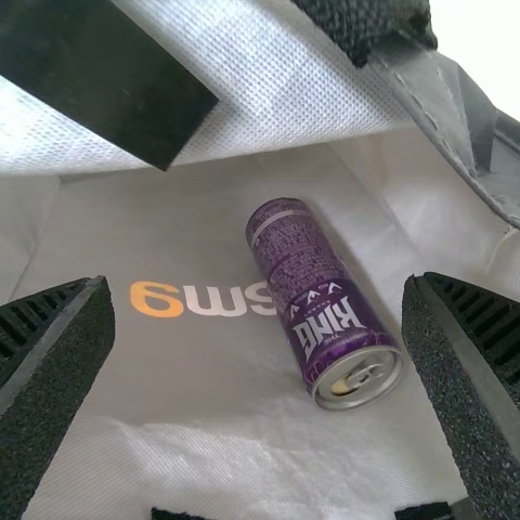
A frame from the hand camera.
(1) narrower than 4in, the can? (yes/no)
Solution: yes
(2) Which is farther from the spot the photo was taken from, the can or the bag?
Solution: The bag is further away.
